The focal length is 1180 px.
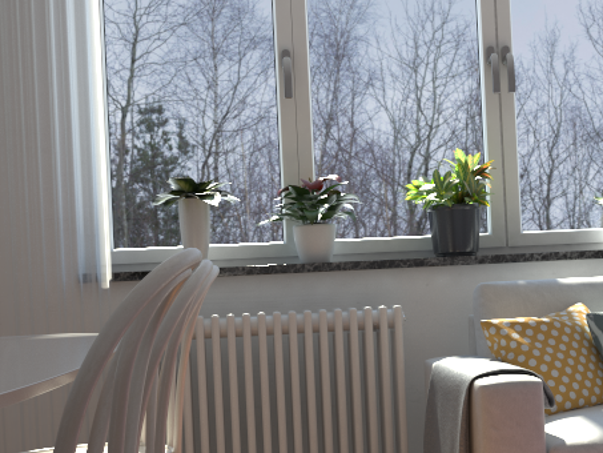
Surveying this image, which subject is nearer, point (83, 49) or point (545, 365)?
point (545, 365)

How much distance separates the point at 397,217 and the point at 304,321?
2.30 ft

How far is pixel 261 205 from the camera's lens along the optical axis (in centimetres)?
433

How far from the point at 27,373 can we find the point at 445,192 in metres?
2.69

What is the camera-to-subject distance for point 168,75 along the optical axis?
433 centimetres

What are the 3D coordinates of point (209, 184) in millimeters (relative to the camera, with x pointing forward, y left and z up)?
(4084, 308, 142)

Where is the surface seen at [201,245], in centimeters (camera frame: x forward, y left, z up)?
(406, 33, -7)

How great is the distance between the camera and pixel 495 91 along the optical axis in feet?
14.0

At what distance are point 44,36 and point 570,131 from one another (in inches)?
75.1

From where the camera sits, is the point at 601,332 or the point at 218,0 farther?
the point at 218,0

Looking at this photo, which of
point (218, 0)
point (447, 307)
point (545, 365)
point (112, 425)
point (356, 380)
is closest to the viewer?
point (112, 425)

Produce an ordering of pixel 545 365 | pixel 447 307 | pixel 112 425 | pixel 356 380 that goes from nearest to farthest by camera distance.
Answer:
pixel 112 425 → pixel 545 365 → pixel 356 380 → pixel 447 307

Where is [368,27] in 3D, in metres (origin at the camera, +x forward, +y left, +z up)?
(4.38, -0.25, 0.73)

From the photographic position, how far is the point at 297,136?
430cm

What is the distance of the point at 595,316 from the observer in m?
3.48

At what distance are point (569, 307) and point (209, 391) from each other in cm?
124

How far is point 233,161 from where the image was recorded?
4327 mm

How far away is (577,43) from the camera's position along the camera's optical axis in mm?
4415

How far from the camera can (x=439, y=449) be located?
343 cm

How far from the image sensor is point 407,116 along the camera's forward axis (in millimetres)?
4369

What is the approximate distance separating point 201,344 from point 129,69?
1.10 meters

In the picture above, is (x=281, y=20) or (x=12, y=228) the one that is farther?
(x=281, y=20)

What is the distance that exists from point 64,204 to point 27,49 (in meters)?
0.52
